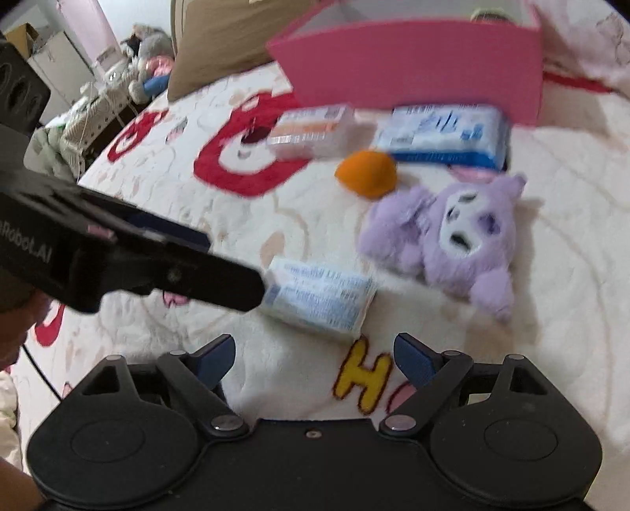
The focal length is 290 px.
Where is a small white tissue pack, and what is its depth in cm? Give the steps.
Pixel: (321, 303)
Edge pixels: (309, 331), (324, 265)
Apparent size = sqrt((324 - 309)**2 + (331 - 265)**2) = 68 px
True size ~ 4.4 cm
Depth = focal length * true size / apparent size = 290 * 4.4 / 68 = 18.8 cm
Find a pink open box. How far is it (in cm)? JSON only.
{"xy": [414, 67], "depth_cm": 21.0}
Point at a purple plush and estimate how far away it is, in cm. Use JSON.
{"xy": [453, 236], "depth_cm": 14.7}
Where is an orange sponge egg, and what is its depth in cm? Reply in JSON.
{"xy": [366, 173], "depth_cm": 21.1}
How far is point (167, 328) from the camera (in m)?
0.23
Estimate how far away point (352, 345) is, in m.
0.18
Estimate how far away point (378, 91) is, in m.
0.26
